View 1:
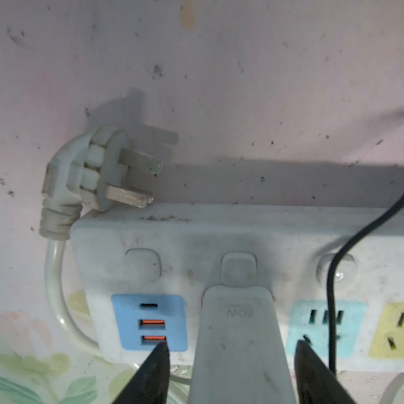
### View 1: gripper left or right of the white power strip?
Left.

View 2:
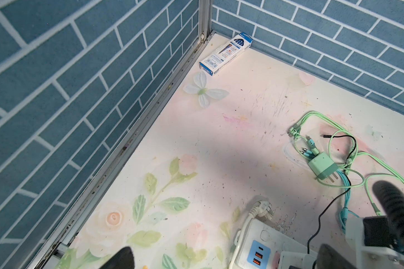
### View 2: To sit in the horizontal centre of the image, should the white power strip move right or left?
Left.

